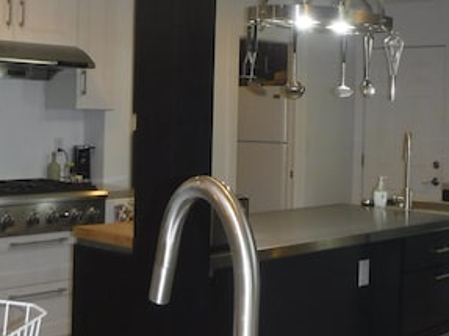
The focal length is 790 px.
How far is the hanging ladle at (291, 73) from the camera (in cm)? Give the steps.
Edges: (293, 28), (293, 99)
True size ≈ 30.8 cm
Size in pixels = 99 - 28 = 71 px
Distance = focal length * true size / size in pixels = 790 * 30.8 / 71 = 342.7 cm
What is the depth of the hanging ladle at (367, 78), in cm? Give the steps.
Edges: (365, 35), (368, 97)
True size ≈ 27.4 cm
Size in pixels = sqrt((368 - 365)^2 + (97 - 35)^2) = 62 px
Distance = focal length * true size / size in pixels = 790 * 27.4 / 62 = 349.1 cm
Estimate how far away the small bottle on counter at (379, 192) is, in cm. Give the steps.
Edges: (380, 175), (380, 208)
True size ≈ 16.3 cm
Size in pixels = 208 - 175 = 33 px
Distance = focal length * true size / size in pixels = 790 * 16.3 / 33 = 390.2 cm
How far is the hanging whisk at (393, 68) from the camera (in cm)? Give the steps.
Edges: (390, 32), (395, 98)
True size ≈ 28.7 cm
Size in pixels = sqrt((395 - 390)^2 + (98 - 32)^2) = 66 px
Distance = focal length * true size / size in pixels = 790 * 28.7 / 66 = 343.5 cm
